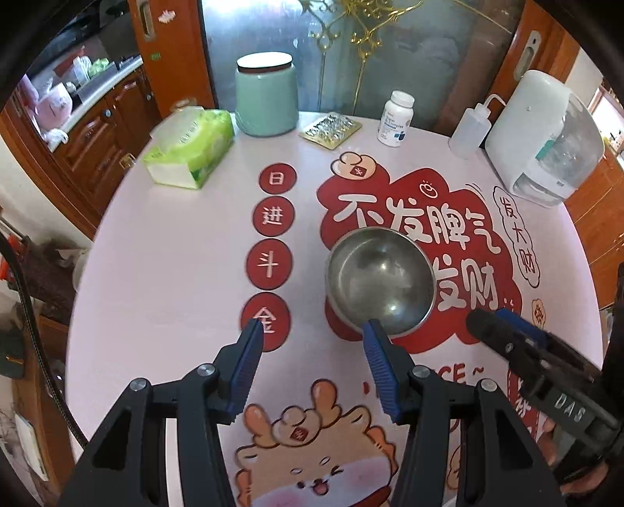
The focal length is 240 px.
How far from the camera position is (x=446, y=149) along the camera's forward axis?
402mm

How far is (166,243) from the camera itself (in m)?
0.278

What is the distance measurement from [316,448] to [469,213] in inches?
15.84

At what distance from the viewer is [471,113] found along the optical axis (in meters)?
0.312

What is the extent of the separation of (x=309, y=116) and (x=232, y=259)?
0.319 meters

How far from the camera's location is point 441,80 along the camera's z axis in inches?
13.26

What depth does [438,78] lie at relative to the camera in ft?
1.092

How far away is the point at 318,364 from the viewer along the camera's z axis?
0.232m

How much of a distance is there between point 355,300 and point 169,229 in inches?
10.21

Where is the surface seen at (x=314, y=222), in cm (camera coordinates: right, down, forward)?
(0.5, -5.3, 30.2)

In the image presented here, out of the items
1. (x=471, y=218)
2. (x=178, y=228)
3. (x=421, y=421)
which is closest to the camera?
(x=421, y=421)

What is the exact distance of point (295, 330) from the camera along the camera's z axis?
0.246m

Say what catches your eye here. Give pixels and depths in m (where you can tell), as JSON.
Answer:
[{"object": "pill bottle", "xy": [396, 119], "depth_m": 0.328}, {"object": "blister pack", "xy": [330, 131], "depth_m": 0.378}, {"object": "tissue pack", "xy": [191, 148], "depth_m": 0.279}, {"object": "white appliance", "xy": [546, 137]}, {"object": "green lidded jar", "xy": [267, 98], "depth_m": 0.302}, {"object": "squeeze bottle", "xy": [468, 129], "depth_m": 0.338}]

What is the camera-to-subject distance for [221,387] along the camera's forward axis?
0.237ft

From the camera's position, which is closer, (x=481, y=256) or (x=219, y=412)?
(x=219, y=412)

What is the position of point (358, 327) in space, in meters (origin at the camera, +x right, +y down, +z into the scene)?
(0.041, 0.053, 0.196)

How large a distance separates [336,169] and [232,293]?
0.235 meters

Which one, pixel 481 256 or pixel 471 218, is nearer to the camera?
pixel 481 256
